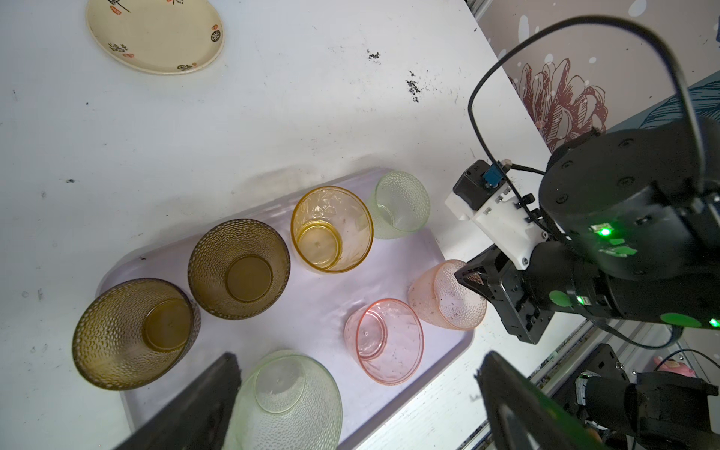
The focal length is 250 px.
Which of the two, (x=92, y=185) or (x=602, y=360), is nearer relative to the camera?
(x=92, y=185)

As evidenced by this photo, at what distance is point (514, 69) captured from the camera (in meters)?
0.631

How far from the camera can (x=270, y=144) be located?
0.351m

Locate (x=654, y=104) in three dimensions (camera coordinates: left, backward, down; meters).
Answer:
(-0.524, -0.448, -0.202)

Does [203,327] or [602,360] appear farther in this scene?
[602,360]

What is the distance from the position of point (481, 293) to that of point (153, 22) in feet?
1.759

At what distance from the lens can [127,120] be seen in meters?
0.299

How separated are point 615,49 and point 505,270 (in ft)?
1.804

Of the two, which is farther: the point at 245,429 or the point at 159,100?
the point at 159,100

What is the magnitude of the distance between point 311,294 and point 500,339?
295 millimetres

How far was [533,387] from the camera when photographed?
0.076 metres

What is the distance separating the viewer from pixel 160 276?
0.261 meters

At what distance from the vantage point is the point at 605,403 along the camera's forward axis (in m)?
0.372

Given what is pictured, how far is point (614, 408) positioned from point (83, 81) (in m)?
0.798

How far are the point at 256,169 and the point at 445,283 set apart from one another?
0.273 metres

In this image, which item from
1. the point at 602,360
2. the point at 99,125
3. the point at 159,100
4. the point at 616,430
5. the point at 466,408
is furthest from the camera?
the point at 602,360

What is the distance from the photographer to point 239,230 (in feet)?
0.760

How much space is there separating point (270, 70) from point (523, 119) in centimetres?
53.2

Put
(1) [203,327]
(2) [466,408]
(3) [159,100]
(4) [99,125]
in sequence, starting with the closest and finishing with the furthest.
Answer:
1. (1) [203,327]
2. (4) [99,125]
3. (3) [159,100]
4. (2) [466,408]

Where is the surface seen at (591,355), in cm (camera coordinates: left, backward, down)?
(-38.8, -43.0, 20.5)

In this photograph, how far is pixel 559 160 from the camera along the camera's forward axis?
16.9 centimetres

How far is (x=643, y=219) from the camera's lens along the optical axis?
121 millimetres

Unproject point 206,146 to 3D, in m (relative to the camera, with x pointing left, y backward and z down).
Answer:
(0.198, -0.322, -0.094)
